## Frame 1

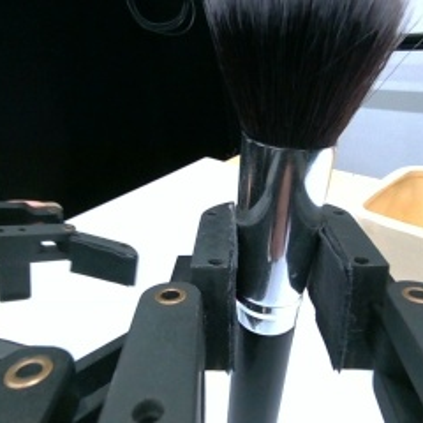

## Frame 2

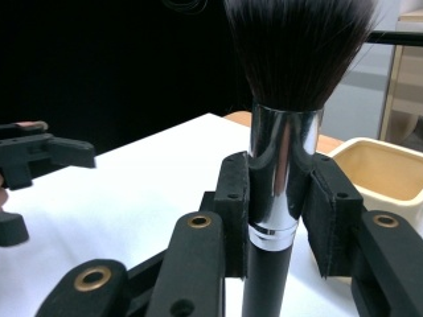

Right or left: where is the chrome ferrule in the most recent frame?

right

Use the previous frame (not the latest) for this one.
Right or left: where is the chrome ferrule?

right

